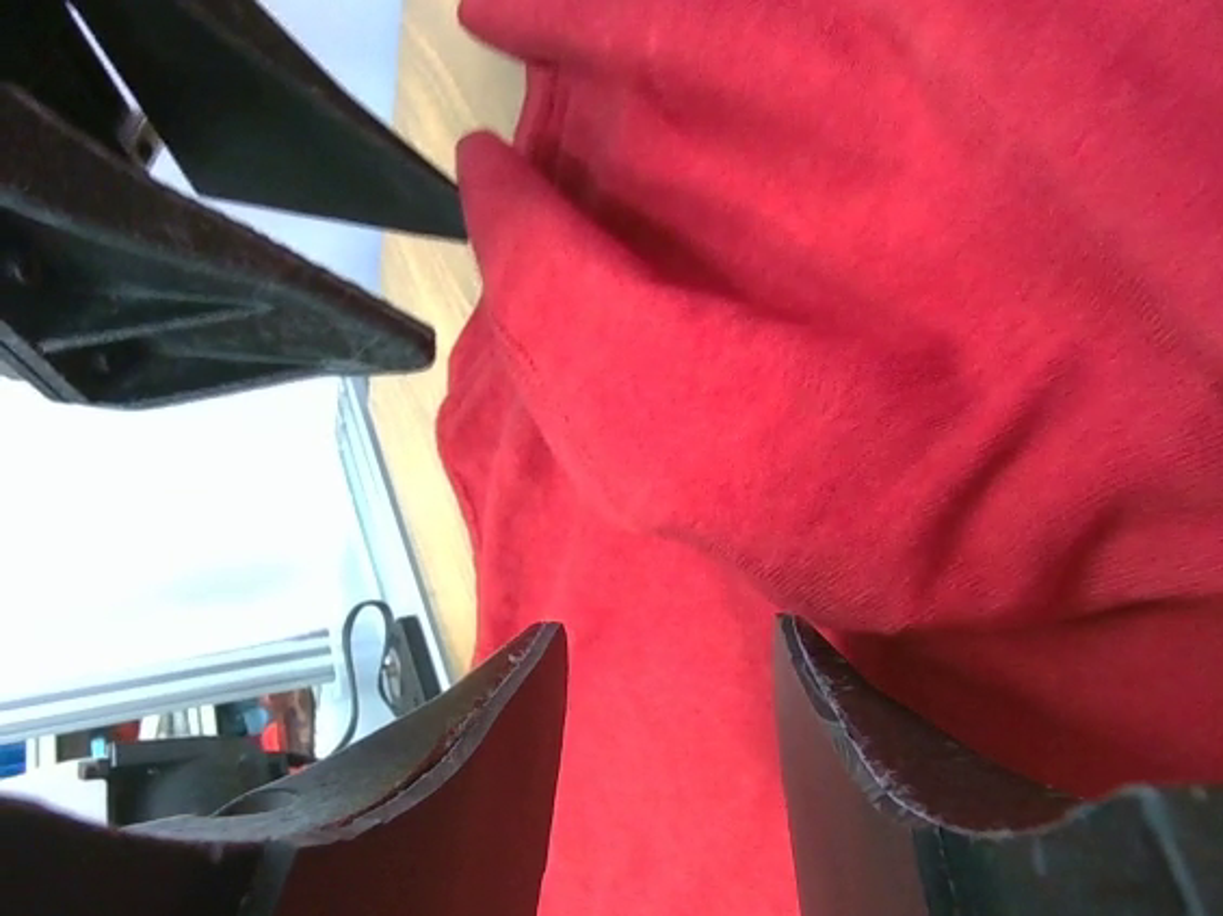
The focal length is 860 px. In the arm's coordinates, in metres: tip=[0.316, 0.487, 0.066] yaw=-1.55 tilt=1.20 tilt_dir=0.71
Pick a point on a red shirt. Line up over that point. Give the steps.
Red shirt: at (944, 330)
Going straight down, the gripper lands at: (800, 619)
Error right in the picture ≈ 0.042 m
Error up in the picture ≈ 0.048 m
Picture right, in the arm's axes = (cos(yaw), sin(yaw)) = (cos(-1.55), sin(-1.55)) = (0.021, -1.000)
Picture up, in the arm's axes = (-sin(yaw), cos(yaw)) = (1.000, 0.021)
Move = error right * picture right + error up * picture up = 0.042 * (0.021, -1.000) + 0.048 * (1.000, 0.021) = (0.049, -0.041) m
Goal = tip + move = (0.316, 0.487) + (0.049, -0.041) = (0.365, 0.446) m
Length of the move = sqrt(0.049^2 + (-0.041)^2) = 0.064 m
Already lined up (within 0.02 m)? 0.064 >= 0.02, so no
